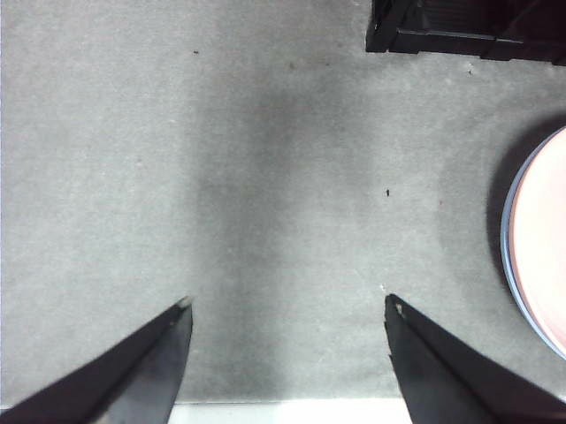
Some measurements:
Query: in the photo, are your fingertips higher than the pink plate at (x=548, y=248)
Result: no
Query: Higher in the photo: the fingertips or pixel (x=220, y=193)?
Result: pixel (x=220, y=193)
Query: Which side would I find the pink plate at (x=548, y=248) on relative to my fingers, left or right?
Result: right
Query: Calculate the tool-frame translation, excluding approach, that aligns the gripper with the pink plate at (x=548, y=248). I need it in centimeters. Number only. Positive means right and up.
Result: (20.0, -6.5)
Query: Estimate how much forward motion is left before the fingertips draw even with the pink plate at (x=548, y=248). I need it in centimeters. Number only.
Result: 17.8
